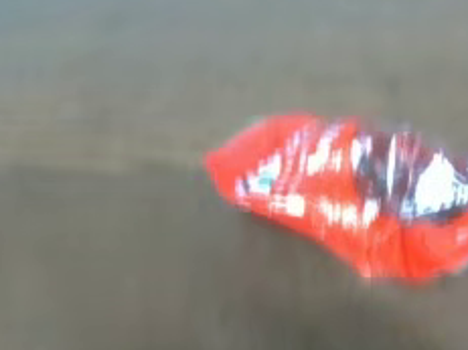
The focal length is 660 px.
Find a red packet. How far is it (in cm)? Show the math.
Position in the image: (408, 207)
Edge pixels: (344, 260), (387, 128)
Size in the image = √((387 − 344)² + (260 − 128)²) = 139 px
Physical size ≈ 7.2 cm
Depth = focal length × physical size ÷ size in the image = 660 × 7.2 ÷ 139 = 34.2 cm
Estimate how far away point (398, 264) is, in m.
0.323
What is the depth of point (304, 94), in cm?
42.8
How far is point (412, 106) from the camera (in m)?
0.420
